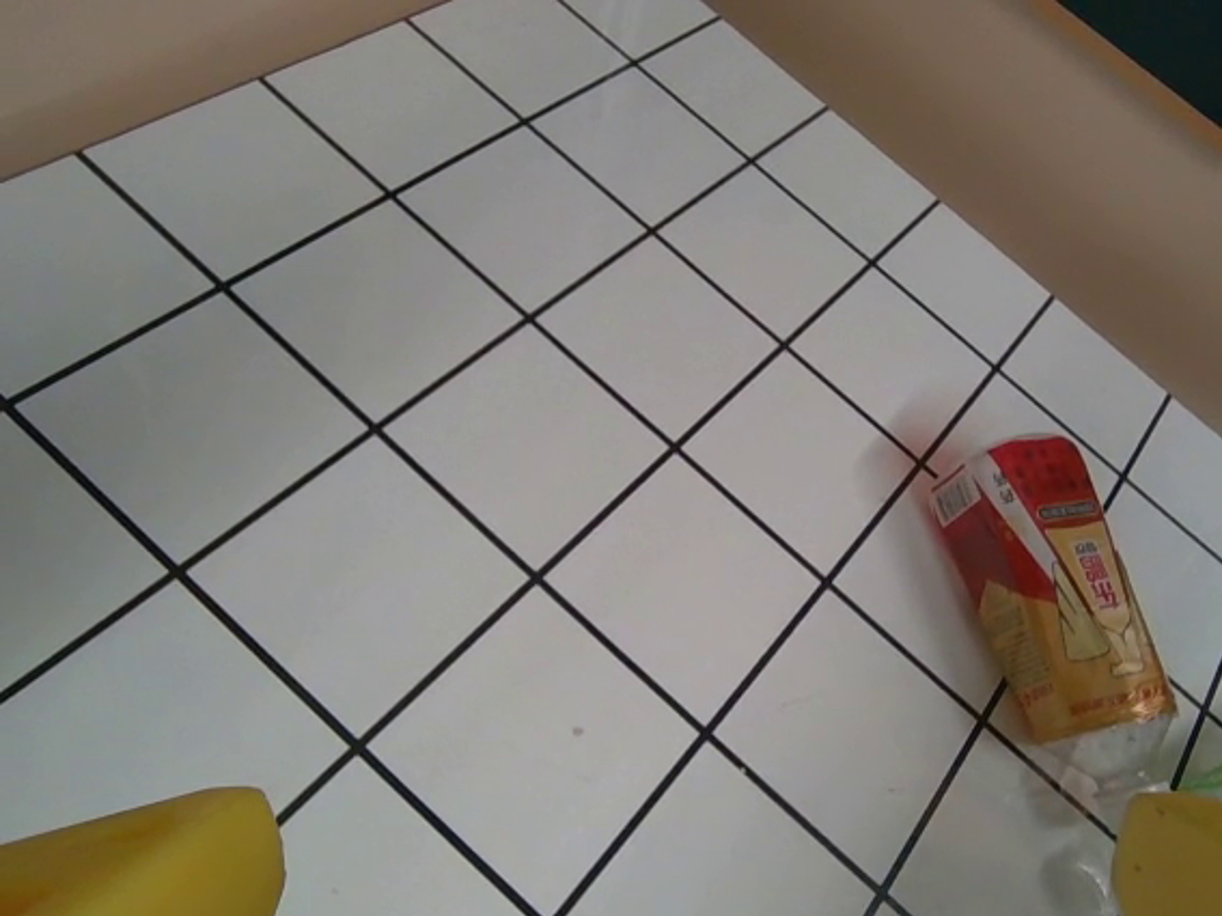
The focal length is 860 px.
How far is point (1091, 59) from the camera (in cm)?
52.2
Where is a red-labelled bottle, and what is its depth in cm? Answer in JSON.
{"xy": [1057, 615], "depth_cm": 37.7}
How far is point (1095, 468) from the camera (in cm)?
50.7
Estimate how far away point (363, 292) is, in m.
0.41
